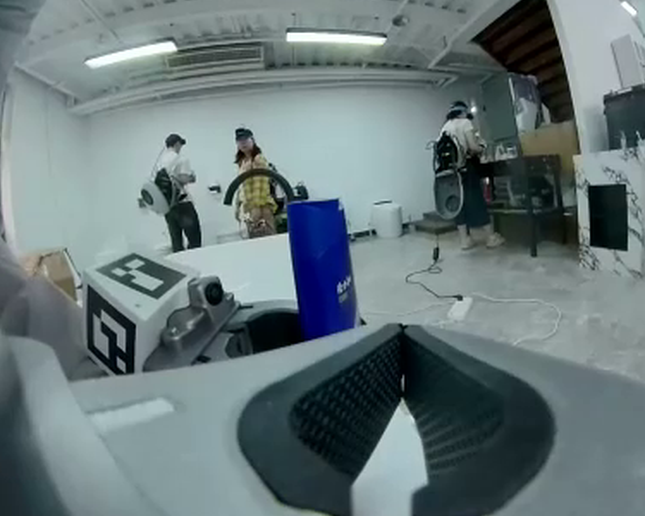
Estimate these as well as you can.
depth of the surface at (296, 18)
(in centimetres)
Estimated at 225.4 cm.
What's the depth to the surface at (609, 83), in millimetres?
I'd estimate 1117 mm.
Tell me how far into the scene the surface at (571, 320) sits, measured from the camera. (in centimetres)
The camera is 85.1 cm from the surface at (571, 320).
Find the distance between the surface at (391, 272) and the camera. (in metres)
Somewhere near 2.215 m.
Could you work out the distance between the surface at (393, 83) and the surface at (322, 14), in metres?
Just about 1.790 m.
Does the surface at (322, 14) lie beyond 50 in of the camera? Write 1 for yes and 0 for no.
1
